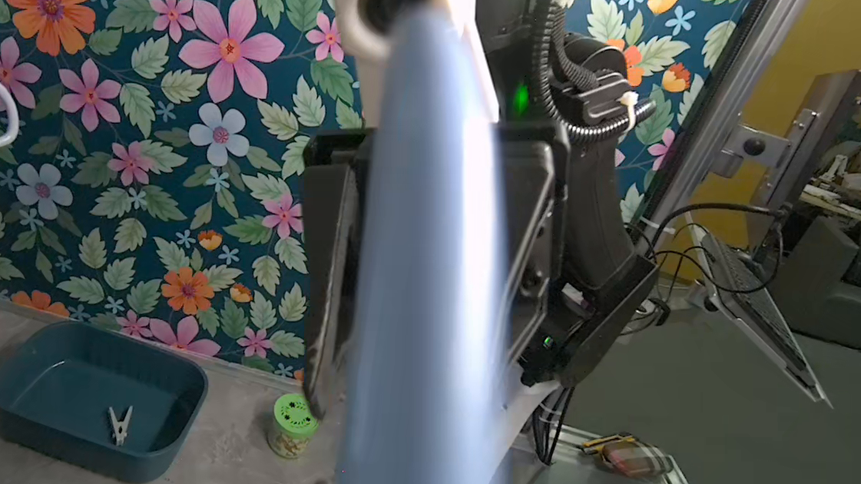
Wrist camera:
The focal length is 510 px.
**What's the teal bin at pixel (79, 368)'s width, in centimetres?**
17.5 centimetres

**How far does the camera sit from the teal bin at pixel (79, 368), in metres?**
0.753 metres

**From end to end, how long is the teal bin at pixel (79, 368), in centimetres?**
25.2 centimetres

